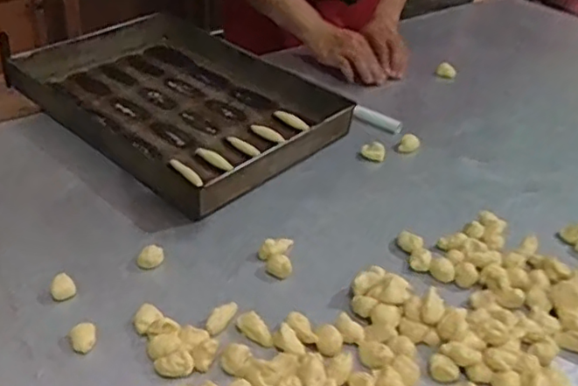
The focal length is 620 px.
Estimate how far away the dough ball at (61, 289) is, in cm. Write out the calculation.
Endpoints: (63, 272), (63, 301)
True size ~ 3.3 cm
Apparent size = 301 - 272 = 29 px
Distance from the camera = focal length * true size / apparent size = 620 * 3.3 / 29 = 70.6 cm
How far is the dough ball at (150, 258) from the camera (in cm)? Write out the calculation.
Endpoints: (136, 258), (164, 258)
True size ~ 3.4 cm
Apparent size = 164 - 136 = 28 px
Distance from the camera = focal length * true size / apparent size = 620 * 3.4 / 28 = 75.3 cm
